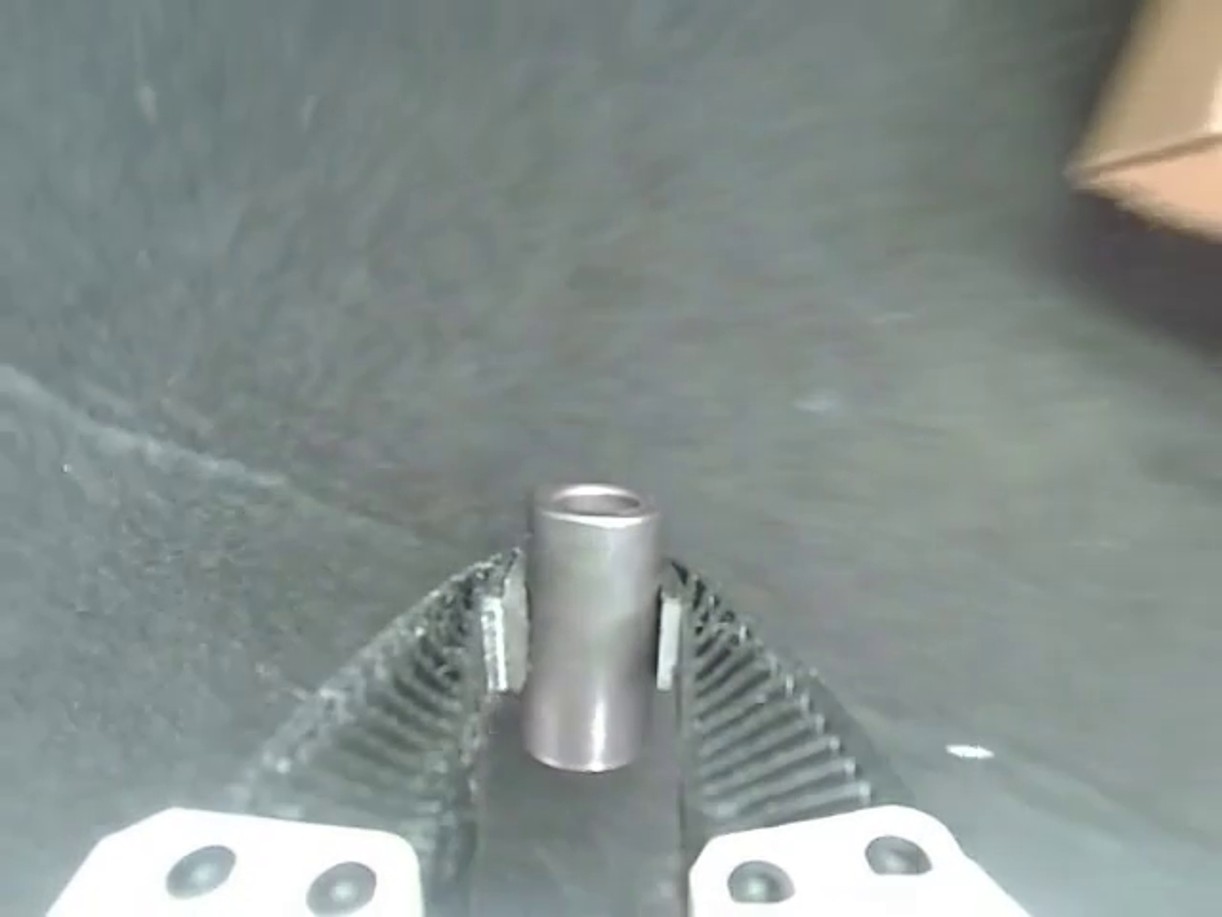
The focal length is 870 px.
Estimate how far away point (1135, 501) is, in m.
0.157
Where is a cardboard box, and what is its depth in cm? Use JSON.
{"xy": [1156, 123], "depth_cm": 13.2}
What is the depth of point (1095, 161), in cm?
14.4
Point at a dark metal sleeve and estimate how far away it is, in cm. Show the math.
Pixel: (594, 574)
Opposite edges: (592, 771), (595, 484)
Size in the image = √((595 − 592)² + (771 − 484)²) = 287 px
Real size ≈ 4.1 cm
Depth = focal length × real size ÷ size in the image = 870 × 4.1 ÷ 287 = 12.4 cm
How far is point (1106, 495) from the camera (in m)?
0.157
